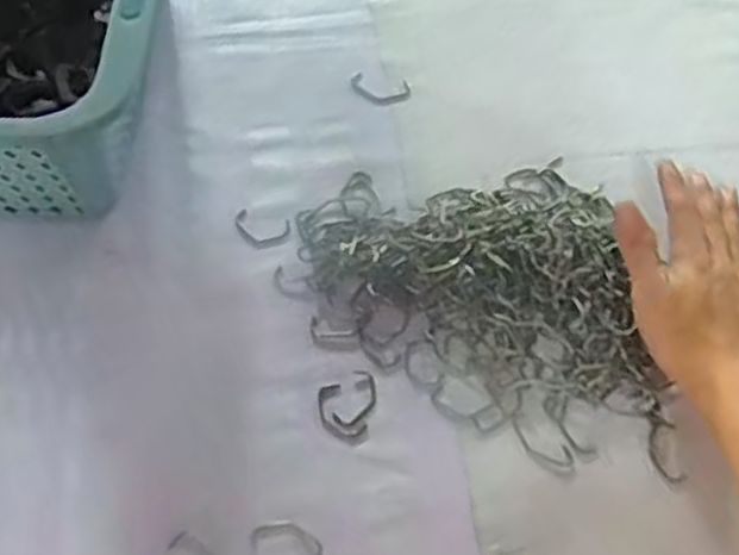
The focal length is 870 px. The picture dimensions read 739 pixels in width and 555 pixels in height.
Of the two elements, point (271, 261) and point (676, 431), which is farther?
point (271, 261)

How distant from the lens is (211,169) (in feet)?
1.857

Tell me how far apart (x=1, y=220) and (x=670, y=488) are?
1.393ft

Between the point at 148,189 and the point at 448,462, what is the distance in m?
0.256

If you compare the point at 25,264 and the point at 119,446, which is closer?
the point at 119,446

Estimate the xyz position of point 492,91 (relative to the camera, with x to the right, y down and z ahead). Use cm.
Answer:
(8.4, -12.8, 59.5)

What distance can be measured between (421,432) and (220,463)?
0.356ft

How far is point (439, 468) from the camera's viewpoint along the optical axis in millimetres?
463

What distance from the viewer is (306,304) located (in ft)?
1.683

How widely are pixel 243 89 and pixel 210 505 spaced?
0.286 m

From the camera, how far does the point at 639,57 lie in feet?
1.993

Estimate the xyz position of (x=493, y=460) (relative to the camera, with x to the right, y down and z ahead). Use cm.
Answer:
(6.7, 9.8, 46.6)

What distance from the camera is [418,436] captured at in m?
0.472

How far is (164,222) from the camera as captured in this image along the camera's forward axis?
0.548 meters

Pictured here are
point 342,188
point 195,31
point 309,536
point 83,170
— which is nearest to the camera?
point 309,536

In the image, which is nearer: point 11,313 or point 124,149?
point 11,313

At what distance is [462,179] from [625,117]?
12.9cm

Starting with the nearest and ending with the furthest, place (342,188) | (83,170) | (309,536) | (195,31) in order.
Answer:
1. (309,536)
2. (83,170)
3. (342,188)
4. (195,31)

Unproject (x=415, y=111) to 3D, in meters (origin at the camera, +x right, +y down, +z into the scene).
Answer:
(0.031, -0.112, 0.587)

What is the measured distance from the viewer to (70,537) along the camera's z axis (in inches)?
17.69

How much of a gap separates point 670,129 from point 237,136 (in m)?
0.295

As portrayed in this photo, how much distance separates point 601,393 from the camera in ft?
1.572

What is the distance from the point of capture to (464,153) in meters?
0.572
